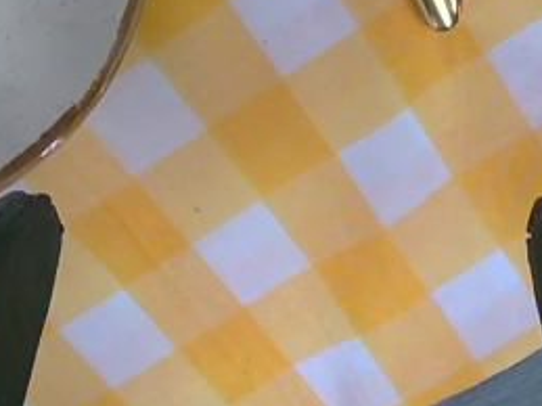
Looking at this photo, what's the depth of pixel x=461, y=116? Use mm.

224 mm.

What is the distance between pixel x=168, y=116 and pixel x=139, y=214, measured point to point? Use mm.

31 mm.

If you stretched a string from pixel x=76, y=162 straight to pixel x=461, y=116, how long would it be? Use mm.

107 mm.

